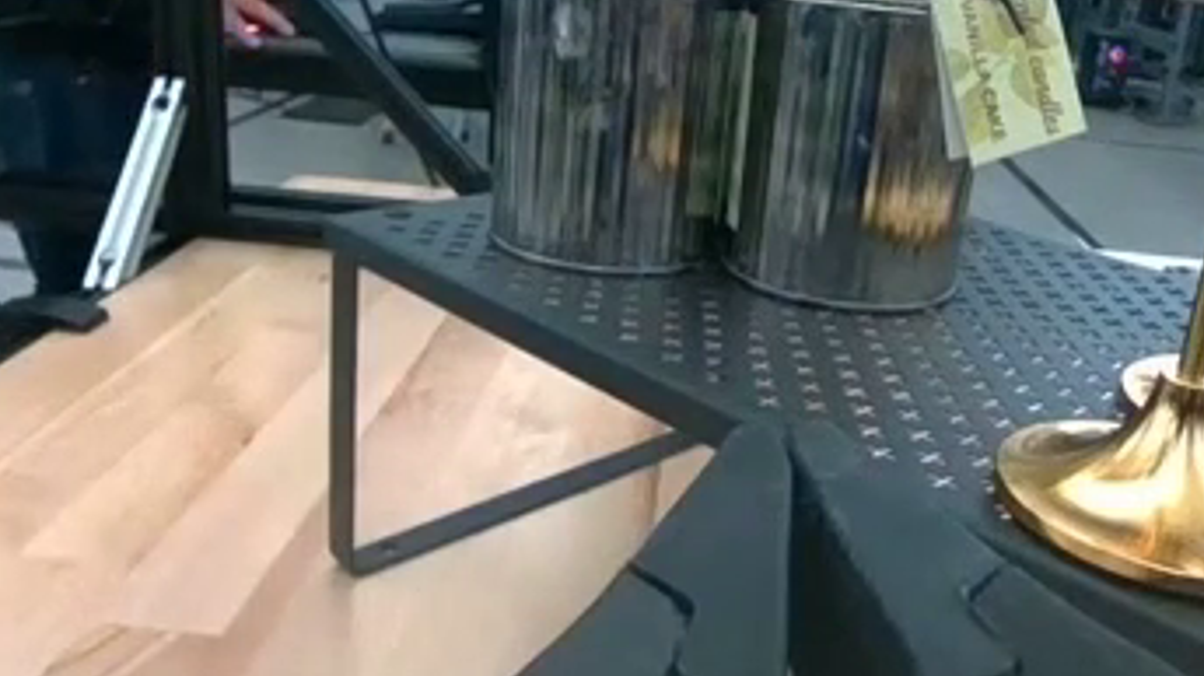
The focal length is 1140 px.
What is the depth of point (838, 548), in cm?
8.2
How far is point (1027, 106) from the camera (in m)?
0.316
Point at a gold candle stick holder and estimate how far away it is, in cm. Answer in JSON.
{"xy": [1132, 492], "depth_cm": 21.4}
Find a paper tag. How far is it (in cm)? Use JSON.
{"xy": [1009, 64], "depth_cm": 31.3}
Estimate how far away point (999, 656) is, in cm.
6.3
